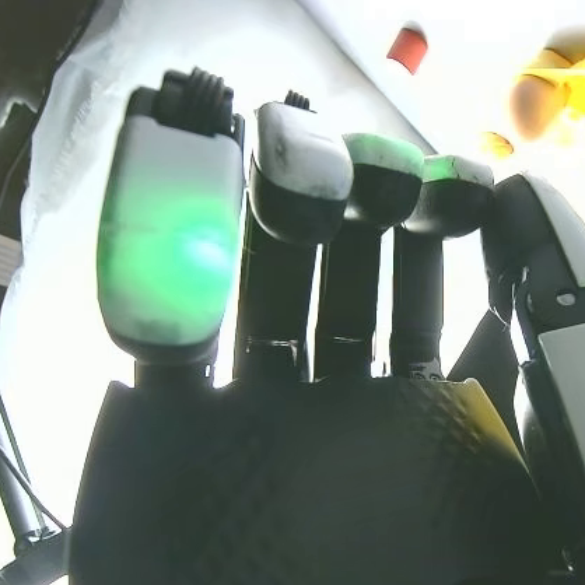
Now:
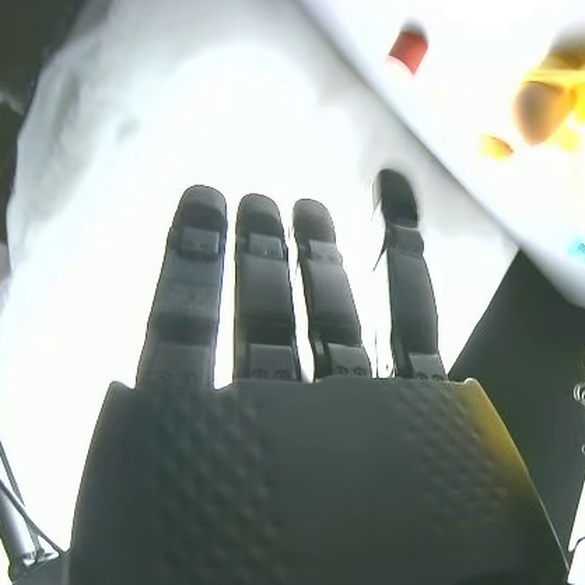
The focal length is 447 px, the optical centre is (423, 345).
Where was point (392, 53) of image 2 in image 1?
[391, 54]
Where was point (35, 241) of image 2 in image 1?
[46, 232]
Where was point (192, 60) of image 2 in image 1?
[199, 59]
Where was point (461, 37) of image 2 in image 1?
[459, 34]
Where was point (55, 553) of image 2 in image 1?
[58, 530]
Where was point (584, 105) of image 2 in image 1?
[577, 100]
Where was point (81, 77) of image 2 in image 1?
[93, 76]
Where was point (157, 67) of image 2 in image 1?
[166, 66]
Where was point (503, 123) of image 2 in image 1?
[500, 119]
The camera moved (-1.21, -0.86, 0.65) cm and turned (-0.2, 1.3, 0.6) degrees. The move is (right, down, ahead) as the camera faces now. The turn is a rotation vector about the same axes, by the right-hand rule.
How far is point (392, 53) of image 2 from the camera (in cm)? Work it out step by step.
Match in image 1: (391, 54)
Lens distortion: too large to triangulate
Depth ≈ 37.5 cm
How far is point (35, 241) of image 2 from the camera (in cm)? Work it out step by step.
Match in image 1: (46, 232)
Lens distortion: too large to triangulate
Depth ≈ 39.1 cm
